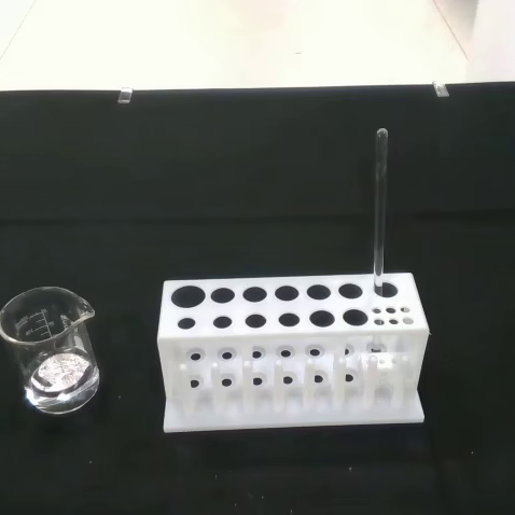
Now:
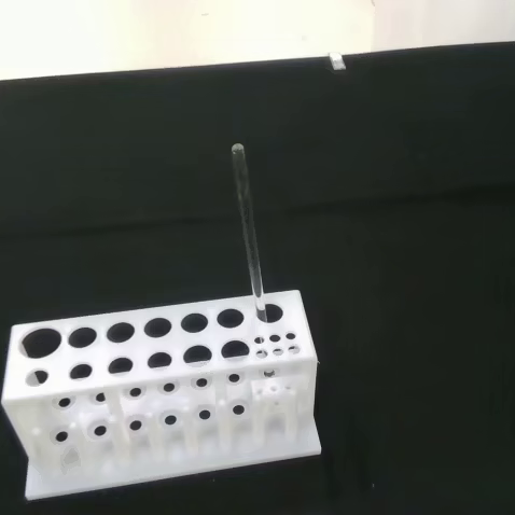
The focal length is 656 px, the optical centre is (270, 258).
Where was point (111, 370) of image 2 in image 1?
[248, 323]
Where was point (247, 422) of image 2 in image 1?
[356, 388]
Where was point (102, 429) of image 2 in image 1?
[230, 380]
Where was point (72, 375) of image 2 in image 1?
[215, 324]
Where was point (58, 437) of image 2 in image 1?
[192, 384]
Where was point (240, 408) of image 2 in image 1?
[350, 377]
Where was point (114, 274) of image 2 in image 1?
[236, 256]
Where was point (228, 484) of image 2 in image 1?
[339, 438]
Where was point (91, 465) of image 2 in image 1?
[219, 409]
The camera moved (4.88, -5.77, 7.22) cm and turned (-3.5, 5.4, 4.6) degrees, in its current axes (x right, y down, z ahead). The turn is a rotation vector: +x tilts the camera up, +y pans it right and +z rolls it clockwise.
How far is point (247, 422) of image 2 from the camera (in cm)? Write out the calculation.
In image 1: (356, 388)
Lens distortion: small
With the camera's turn undone = (356, 388) rotated by (3.5, -5.4, -4.6) degrees = (302, 341)
Parallax in y = 341 − 422 = -81 px
Pixels from centre = 341 − 258 = 83 px
Depth = (focal length × move down − pixels from centre × move ahead) ÷ parallax = (656 × (-5.77) − 83 × 7.22) ÷ (-81) = (-3785.12 − 599.26) ÷ (-81) = -4384.38 ÷ (-81) = 54.1 cm
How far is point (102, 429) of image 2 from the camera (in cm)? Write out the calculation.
In image 1: (230, 380)
Lens distortion: small
With the camera's turn undone = (230, 380) rotated by (3.5, -5.4, -4.6) degrees = (176, 345)
Parallax in y = 345 − 429 = -84 px
Pixels from centre = 345 − 258 = 87 px
Depth = (focal length × move down − pixels from centre × move ahead) ÷ parallax = (656 × (-5.77) − 87 × 7.22) ÷ (-84) = (-3785.12 − 628.14) ÷ (-84) = -4413.26 ÷ (-84) = 52.5 cm
